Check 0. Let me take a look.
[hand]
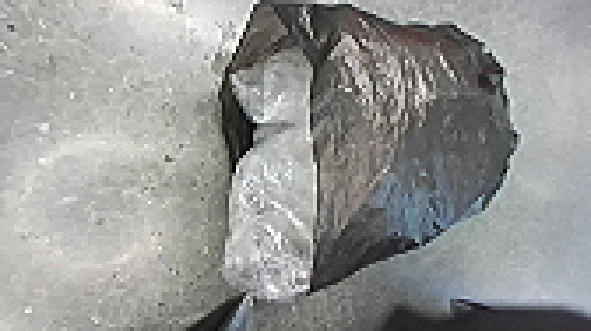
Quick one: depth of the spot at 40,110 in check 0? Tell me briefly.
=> Roughly 35.4 centimetres from the viewpoint.
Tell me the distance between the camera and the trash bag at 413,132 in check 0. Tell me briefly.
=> It's roughly 27.0 centimetres from the lens.
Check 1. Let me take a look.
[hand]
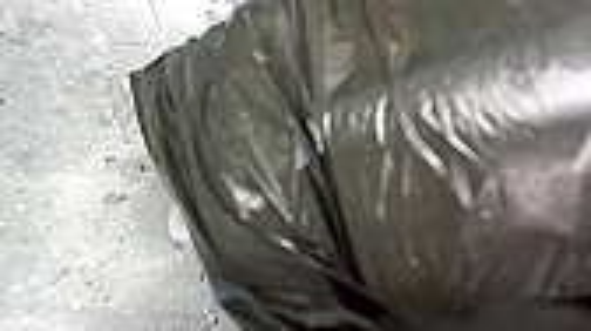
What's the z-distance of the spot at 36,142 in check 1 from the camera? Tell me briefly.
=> The spot at 36,142 in check 1 sits about 16.5 centimetres away.
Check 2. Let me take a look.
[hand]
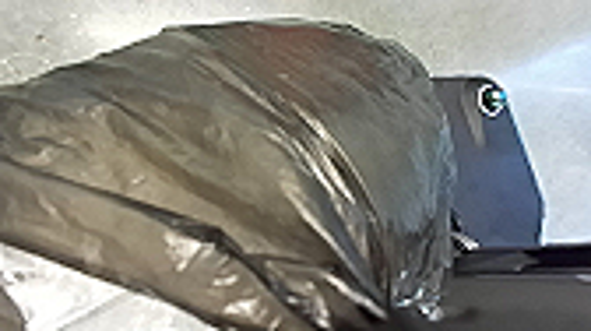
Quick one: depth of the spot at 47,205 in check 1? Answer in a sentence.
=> The camera is 16.7 centimetres from the spot at 47,205 in check 1.
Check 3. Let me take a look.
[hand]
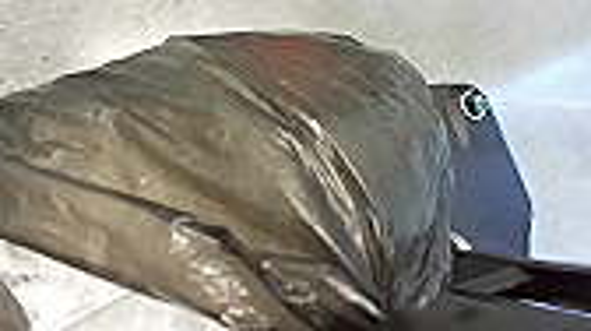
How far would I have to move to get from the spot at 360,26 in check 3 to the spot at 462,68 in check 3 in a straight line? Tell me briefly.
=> Somewhere around 37.0 centimetres.
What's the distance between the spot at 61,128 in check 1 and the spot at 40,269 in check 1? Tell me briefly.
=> It's about 7.5 centimetres.
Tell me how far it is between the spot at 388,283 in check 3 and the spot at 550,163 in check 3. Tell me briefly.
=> Roughly 124.9 centimetres.
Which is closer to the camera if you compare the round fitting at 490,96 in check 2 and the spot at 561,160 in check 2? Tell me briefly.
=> The round fitting at 490,96 in check 2 is nearer.
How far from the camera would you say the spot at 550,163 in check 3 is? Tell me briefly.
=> It's roughly 106.8 centimetres from the lens.
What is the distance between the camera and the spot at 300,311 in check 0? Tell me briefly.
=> I'd say 48.9 centimetres.
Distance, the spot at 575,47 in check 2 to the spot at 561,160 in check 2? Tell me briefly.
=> It's about 41.6 centimetres.
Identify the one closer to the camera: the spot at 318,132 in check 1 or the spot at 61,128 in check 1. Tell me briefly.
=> The spot at 318,132 in check 1 is nearer the lens.
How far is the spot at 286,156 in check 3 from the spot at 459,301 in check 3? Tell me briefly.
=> About 10.1 centimetres.
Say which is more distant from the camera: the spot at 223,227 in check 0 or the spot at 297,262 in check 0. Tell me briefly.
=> The spot at 223,227 in check 0, I'd say.
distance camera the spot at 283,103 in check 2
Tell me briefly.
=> Around 15.3 centimetres.
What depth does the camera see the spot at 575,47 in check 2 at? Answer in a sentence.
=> The camera is 111.8 centimetres from the spot at 575,47 in check 2.
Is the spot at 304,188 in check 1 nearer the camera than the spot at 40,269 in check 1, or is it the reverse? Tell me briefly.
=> The spot at 304,188 in check 1, it seems.
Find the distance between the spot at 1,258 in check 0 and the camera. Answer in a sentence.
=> The camera is 34.7 centimetres from the spot at 1,258 in check 0.
